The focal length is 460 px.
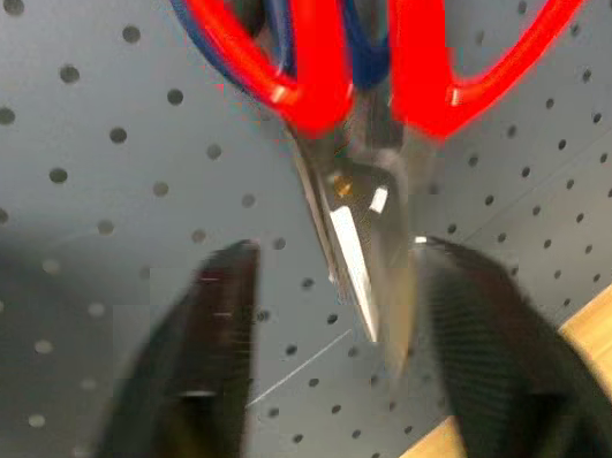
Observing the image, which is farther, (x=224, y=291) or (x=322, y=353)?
(x=322, y=353)

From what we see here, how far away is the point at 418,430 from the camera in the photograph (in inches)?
10.59

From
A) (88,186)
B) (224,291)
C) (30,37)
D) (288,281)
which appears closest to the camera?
(224,291)

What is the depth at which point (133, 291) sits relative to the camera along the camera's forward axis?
0.176 m

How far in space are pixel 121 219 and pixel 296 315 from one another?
0.289 ft

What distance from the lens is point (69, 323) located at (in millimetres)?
173

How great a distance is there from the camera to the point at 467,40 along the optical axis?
18.7 centimetres

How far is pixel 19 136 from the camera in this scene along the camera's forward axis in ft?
0.468

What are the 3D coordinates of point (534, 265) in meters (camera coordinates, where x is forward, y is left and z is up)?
(0.253, -0.126, -0.020)

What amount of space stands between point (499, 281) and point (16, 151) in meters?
0.147

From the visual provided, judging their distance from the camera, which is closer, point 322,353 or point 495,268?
point 495,268

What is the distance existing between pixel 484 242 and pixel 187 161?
0.502ft

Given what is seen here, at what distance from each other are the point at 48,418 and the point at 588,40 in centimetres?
29.3

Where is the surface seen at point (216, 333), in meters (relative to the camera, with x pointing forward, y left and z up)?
(0.071, 0.014, -0.016)

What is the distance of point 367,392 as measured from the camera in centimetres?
24.3

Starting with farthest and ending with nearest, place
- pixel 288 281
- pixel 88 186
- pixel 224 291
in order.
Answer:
pixel 288 281 → pixel 88 186 → pixel 224 291

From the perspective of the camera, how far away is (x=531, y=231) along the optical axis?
242 millimetres

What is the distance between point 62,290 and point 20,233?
0.027 meters

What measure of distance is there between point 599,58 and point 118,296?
0.245 m

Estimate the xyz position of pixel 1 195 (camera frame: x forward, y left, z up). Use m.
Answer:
(0.147, 0.102, 0.011)

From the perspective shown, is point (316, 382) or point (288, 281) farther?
point (316, 382)

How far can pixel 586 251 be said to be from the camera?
0.266 metres

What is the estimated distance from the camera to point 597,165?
242mm
